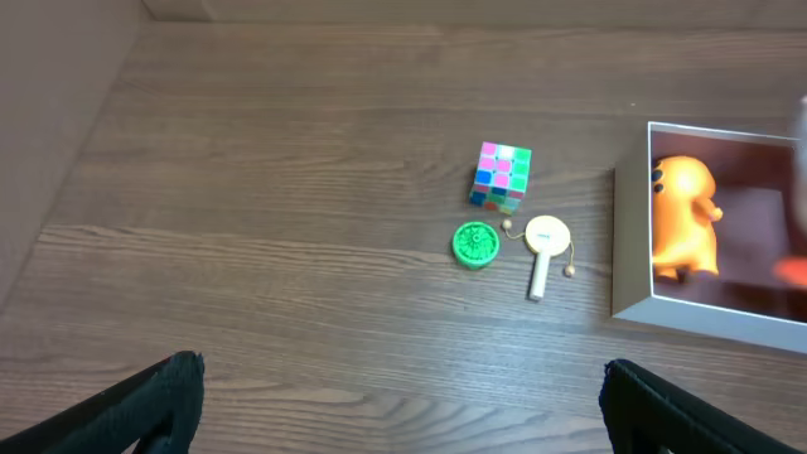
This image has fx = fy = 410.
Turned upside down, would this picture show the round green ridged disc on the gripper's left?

Yes

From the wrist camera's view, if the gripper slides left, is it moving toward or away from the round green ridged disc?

Away from

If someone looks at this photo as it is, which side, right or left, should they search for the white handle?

Right

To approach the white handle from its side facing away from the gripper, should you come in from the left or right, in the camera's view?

Right

